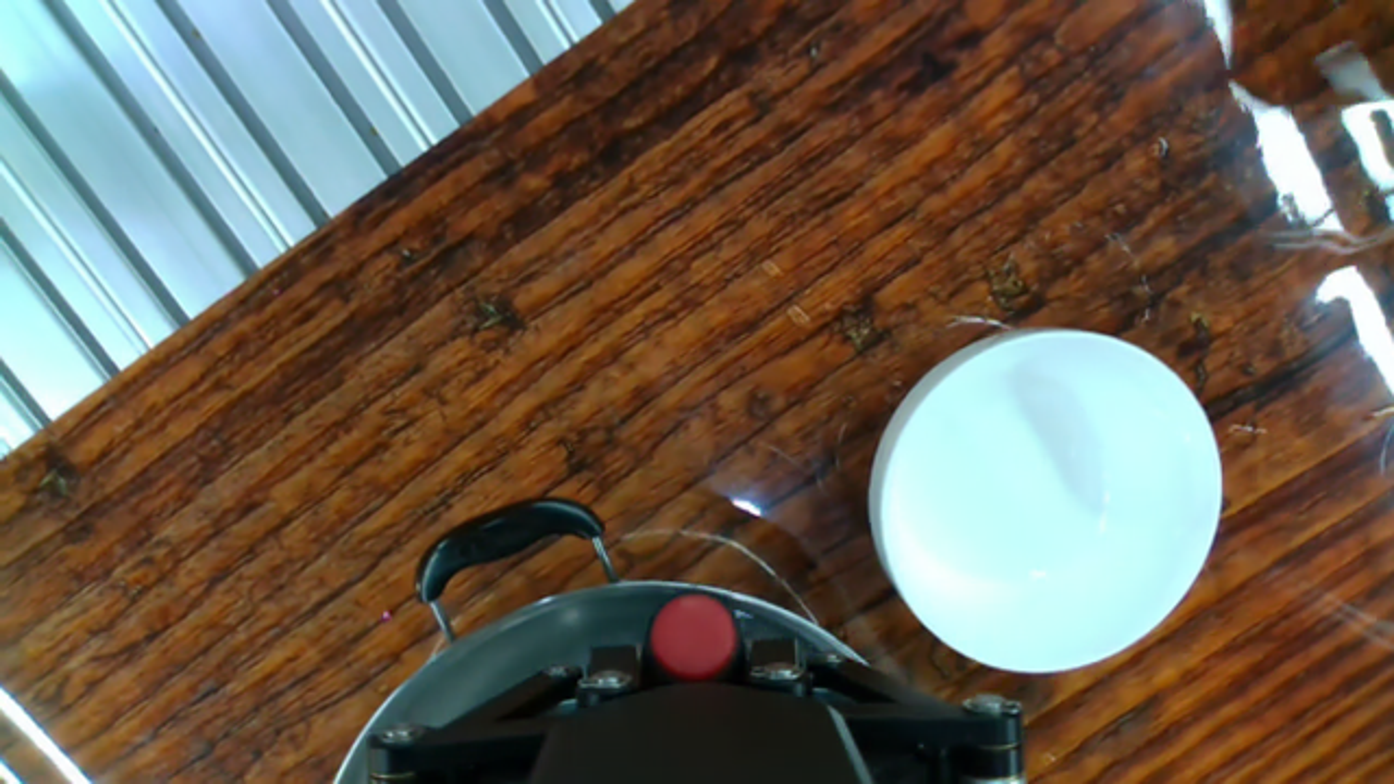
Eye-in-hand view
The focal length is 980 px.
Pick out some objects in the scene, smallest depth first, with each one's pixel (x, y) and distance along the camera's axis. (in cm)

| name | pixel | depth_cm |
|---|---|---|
| metal pot | [465, 676] | 42.6 |
| white bowl | [1040, 501] | 47.7 |

